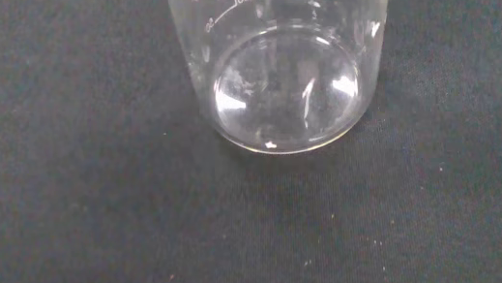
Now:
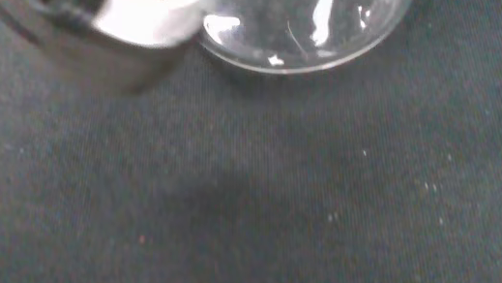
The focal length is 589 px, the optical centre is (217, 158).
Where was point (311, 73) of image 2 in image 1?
[297, 154]
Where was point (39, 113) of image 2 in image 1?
[96, 180]
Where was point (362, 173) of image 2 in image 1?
[330, 232]
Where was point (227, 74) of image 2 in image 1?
[235, 152]
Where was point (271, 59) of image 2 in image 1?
[267, 144]
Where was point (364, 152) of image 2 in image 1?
[332, 215]
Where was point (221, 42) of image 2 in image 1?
[231, 128]
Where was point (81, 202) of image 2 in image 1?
[128, 248]
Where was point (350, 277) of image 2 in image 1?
out of view
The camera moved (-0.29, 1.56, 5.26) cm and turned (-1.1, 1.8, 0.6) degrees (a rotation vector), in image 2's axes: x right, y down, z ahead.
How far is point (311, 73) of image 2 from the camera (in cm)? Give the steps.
In image 1: (297, 154)
Lens distortion: small
Corrected for the turn = (297, 154) rotated by (1.1, -1.8, -0.6) degrees = (278, 142)
Disparity in y = 142 − 73 = 69 px
Pixels from centre = 142 − 158 = -16 px
Depth = (focal length × move down − pixels from centre × move ahead) ÷ disparity = (589 × 1.56 − (-16) × 5.26) ÷ 69 = (918.84 − (-84.16)) ÷ 69 = 1003 ÷ 69 = 14.5 cm
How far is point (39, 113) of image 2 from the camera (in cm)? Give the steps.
In image 1: (96, 180)
Lens distortion: small
Corrected for the turn = (96, 180) rotated by (1.1, -1.8, -0.6) degrees = (77, 170)
Disparity in y = 170 − 113 = 57 px
Pixels from centre = 170 − 158 = 12 px
Depth = (focal length × move down − pixels from centre × move ahead) ÷ disparity = (589 × 1.56 − 12 × 5.26) ÷ 57 = (918.84 − 63.12) ÷ 57 = 855.72 ÷ 57 = 15.0 cm
